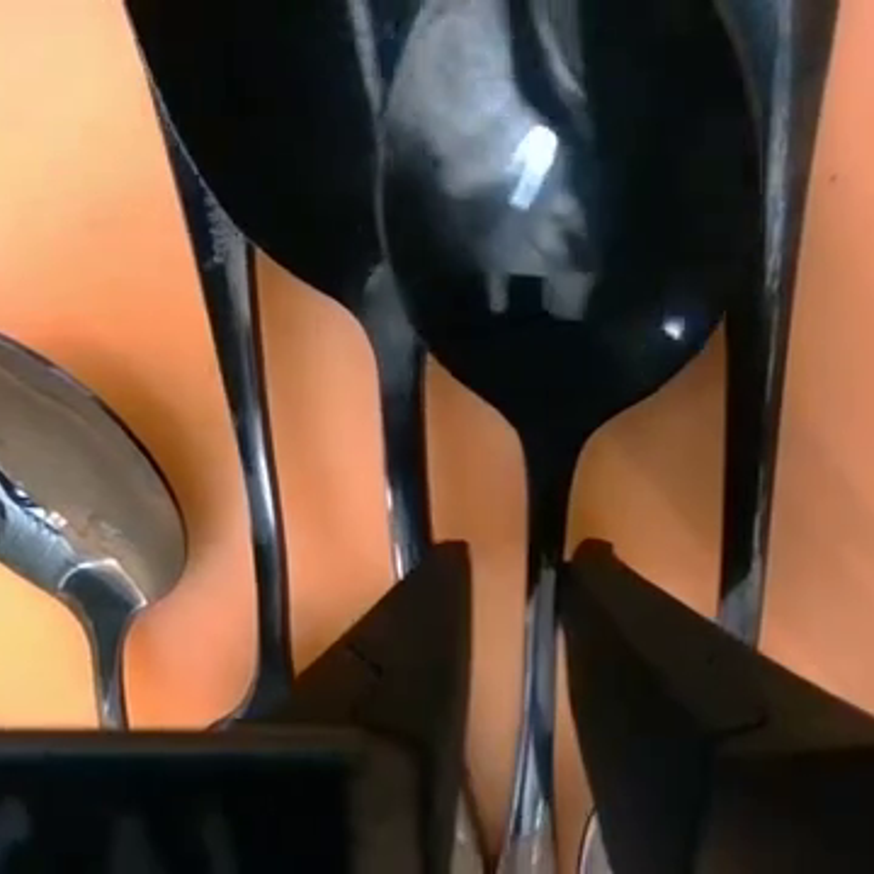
Tell me whether the hand should shift up or down, as the wrist camera sees it, to point at the black spoon at pixel (542, 219). up
How far into the scene is the black spoon at pixel (542, 219), counting from the camera, in centimetres? 8.5
